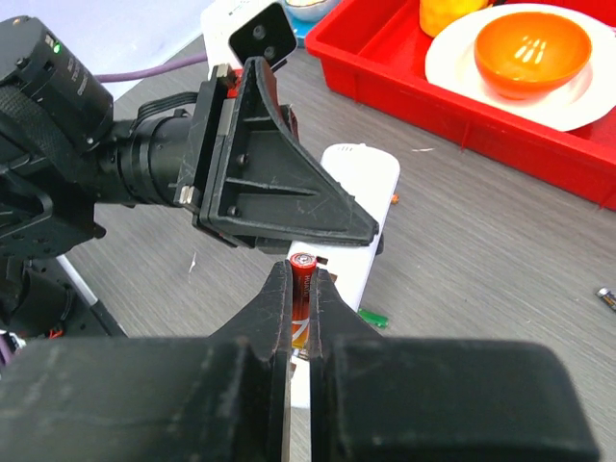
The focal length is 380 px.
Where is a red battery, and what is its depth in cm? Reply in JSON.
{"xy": [302, 262], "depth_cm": 14.1}
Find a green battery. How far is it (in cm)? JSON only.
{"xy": [381, 322], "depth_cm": 34.7}
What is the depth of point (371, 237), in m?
0.181
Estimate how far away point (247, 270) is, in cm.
40.2
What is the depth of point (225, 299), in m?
0.390
